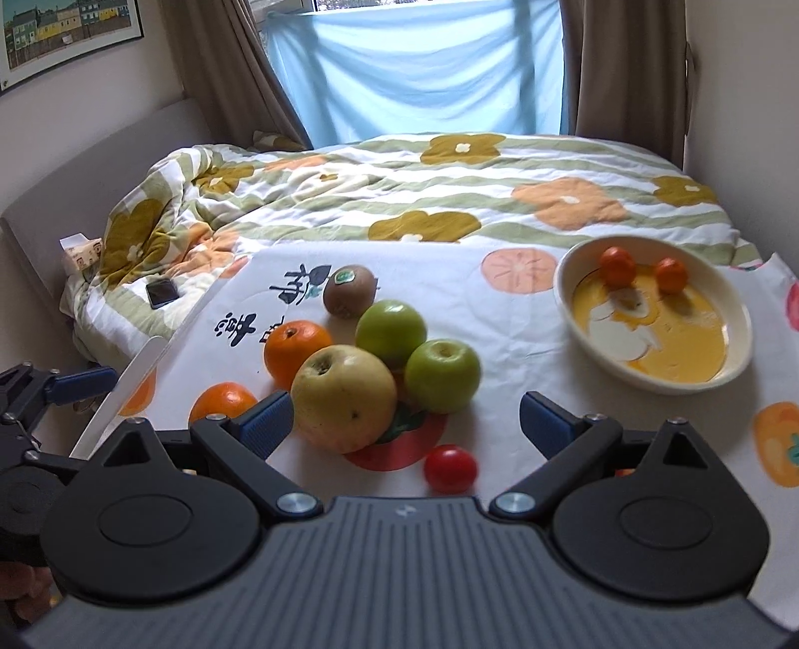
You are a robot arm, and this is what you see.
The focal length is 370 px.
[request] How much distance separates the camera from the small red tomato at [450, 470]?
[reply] 20.3 cm
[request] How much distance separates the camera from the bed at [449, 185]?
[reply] 94.6 cm
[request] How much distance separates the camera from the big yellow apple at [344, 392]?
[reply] 21.7 cm
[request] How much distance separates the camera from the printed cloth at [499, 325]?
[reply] 31.5 cm
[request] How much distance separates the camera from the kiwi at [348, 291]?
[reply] 32.8 cm
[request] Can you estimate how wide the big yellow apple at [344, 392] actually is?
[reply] 6.9 cm
